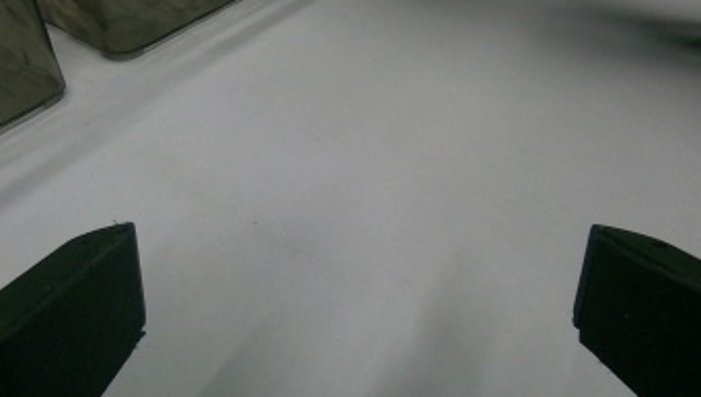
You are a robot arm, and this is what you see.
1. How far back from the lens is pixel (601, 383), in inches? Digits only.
5.5
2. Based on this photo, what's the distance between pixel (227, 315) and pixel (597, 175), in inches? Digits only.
6.7
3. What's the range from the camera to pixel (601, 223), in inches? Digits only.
7.3
